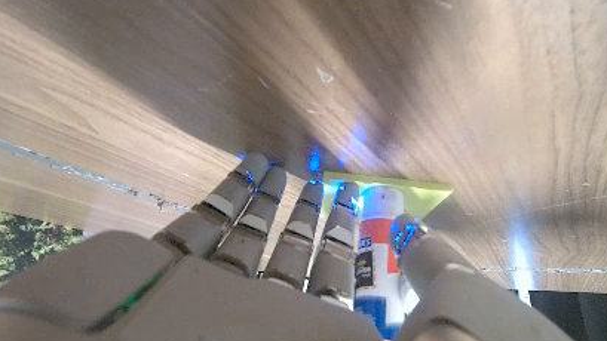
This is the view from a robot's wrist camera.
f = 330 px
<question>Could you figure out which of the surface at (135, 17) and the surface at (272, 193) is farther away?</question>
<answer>Probably the surface at (272, 193).</answer>
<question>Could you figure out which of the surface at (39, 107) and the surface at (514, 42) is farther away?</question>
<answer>Probably the surface at (39, 107).</answer>
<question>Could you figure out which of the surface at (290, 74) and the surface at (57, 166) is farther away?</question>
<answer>Probably the surface at (57, 166).</answer>
